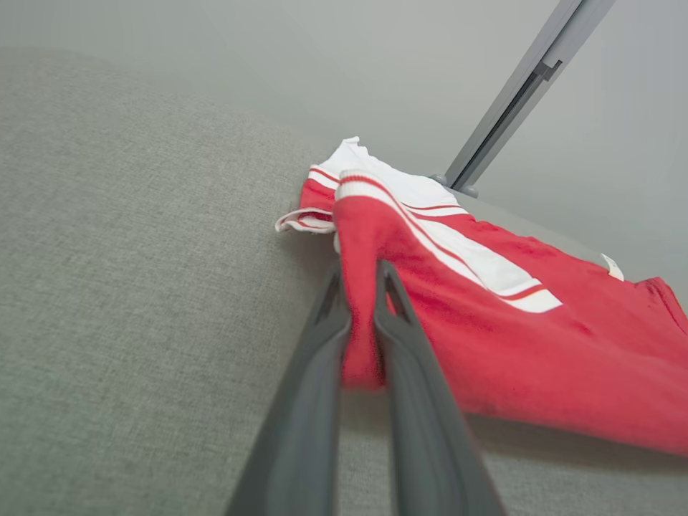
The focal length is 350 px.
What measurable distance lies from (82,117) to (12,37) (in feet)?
1.895

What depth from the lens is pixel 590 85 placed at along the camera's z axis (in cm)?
54.8

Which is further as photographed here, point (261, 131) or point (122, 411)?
point (261, 131)

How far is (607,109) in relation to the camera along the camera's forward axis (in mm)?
570

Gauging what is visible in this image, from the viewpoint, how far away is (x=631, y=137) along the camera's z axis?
600 mm

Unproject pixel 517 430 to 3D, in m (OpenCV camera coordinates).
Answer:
(0.100, 0.100, 0.196)

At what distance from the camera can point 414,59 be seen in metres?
0.552

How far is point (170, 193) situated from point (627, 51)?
690 mm

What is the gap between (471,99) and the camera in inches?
23.14

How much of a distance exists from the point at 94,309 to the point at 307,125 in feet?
1.831

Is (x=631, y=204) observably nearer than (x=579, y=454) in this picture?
No

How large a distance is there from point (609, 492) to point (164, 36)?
769 mm

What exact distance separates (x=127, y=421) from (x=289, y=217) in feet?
0.457

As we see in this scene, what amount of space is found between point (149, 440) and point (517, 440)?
0.601ft

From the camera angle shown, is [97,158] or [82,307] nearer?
[82,307]

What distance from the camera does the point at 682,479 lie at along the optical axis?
21.0 cm

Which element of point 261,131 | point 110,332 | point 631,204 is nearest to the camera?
point 110,332

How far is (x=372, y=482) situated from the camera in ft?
0.516

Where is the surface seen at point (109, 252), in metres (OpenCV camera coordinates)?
(-0.123, -0.003, 0.192)

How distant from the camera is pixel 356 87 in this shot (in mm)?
595

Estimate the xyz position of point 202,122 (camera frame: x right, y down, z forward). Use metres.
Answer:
(-0.123, -0.118, 0.311)

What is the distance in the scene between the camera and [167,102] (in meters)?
0.318

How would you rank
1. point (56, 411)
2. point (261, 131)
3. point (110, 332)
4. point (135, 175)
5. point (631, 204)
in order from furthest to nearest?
point (631, 204) → point (261, 131) → point (135, 175) → point (110, 332) → point (56, 411)
